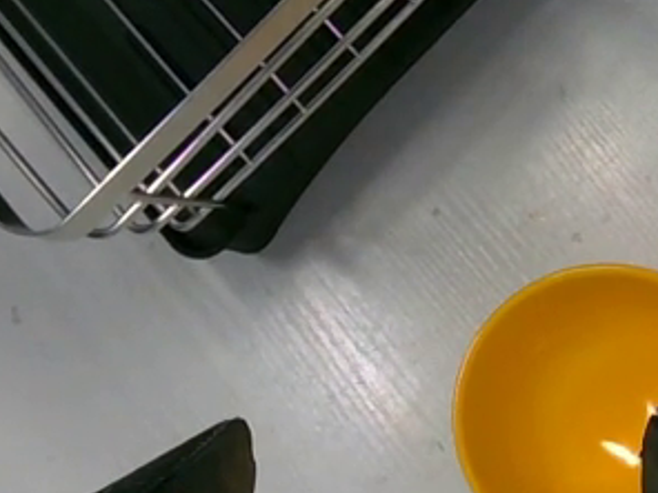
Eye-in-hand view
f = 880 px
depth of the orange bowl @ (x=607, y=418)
331 millimetres
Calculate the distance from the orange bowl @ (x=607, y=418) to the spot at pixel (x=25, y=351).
293 millimetres
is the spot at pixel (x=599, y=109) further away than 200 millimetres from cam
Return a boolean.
True
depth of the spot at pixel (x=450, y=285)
385 millimetres
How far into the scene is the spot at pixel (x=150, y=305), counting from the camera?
441 millimetres
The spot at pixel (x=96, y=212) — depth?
286 millimetres
